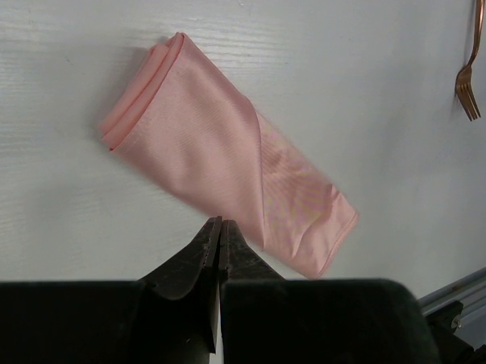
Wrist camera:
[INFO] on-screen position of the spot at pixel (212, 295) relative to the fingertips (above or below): below
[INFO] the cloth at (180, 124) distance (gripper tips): 0.085 m
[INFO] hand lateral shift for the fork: 0.274 m to the right
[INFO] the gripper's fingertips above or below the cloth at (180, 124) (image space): below
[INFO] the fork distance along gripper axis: 0.238 m
